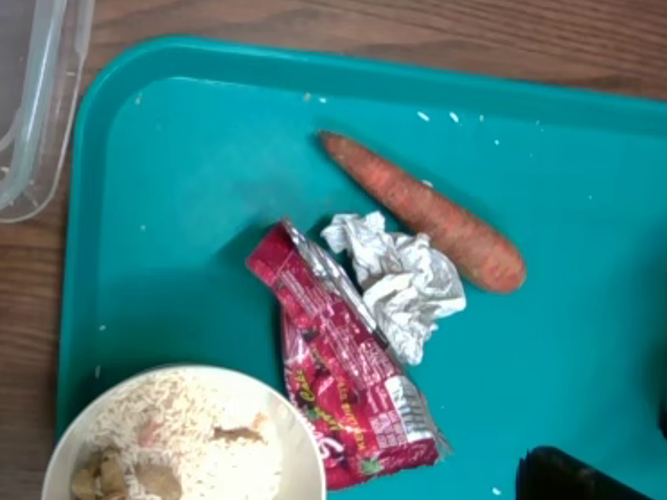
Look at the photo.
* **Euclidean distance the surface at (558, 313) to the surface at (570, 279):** 2.0 cm
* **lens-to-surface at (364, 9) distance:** 29.8 cm
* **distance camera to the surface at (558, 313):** 34.6 cm
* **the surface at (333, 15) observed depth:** 29.3 cm
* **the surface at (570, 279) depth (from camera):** 34.7 cm
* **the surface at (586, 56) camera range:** 34.3 cm
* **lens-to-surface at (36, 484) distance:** 26.0 cm
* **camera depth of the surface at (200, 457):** 26.1 cm
